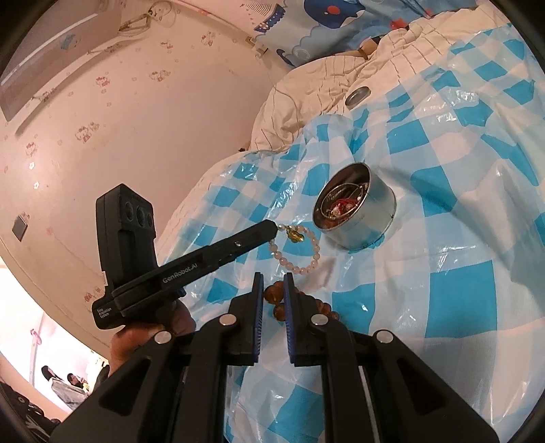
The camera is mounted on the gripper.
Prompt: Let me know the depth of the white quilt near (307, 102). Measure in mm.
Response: Around 759 mm.

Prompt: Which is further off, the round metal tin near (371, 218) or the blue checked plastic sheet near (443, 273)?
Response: The round metal tin.

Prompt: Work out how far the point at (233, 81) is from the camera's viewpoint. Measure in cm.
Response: Around 102.7 cm.

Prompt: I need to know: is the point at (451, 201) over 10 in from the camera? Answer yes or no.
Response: No.

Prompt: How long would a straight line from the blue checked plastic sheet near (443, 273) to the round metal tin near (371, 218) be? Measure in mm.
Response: Around 97 mm.

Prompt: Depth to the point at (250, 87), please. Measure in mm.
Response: Around 1089 mm.

